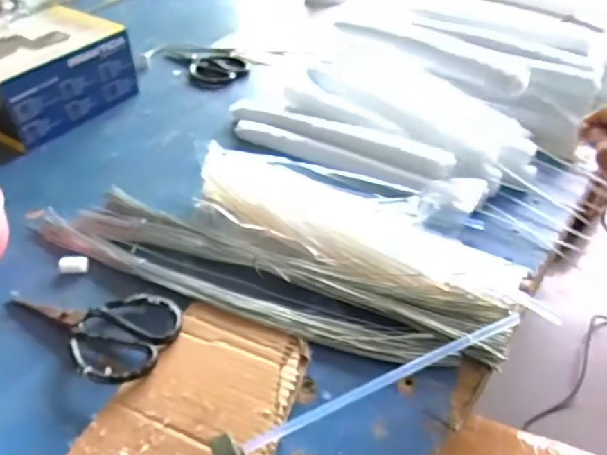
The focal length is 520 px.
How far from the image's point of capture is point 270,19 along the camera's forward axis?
1.14 meters

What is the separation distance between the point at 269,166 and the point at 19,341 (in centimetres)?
31.5

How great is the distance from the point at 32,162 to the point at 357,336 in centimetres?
53.2

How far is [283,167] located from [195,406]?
0.29 m

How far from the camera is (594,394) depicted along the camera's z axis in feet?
3.90

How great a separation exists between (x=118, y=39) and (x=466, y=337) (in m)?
0.66

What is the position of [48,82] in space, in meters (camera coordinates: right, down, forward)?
(-0.352, -0.200, 0.722)

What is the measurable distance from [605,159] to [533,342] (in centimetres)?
117.4

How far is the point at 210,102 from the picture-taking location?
2.716ft

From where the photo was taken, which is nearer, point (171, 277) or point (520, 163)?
point (171, 277)

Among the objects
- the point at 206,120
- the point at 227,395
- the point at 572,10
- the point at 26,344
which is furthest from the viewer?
the point at 572,10

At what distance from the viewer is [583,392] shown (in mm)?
1184

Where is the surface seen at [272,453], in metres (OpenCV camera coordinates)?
(-0.024, 0.174, 0.403)

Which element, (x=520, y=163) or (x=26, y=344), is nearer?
(x=26, y=344)

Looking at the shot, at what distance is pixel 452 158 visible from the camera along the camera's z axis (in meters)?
0.63

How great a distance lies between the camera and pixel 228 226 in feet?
1.90

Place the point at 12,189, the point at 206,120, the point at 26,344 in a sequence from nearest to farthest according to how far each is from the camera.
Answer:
1. the point at 26,344
2. the point at 12,189
3. the point at 206,120

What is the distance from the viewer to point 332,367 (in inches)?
18.23

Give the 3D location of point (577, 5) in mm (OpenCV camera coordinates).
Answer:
(565, -457, 1078)

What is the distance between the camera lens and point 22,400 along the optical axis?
1.488 feet

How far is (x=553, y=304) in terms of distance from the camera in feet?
4.64

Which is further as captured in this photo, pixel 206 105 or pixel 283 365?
pixel 206 105

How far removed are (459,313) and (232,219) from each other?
0.829ft
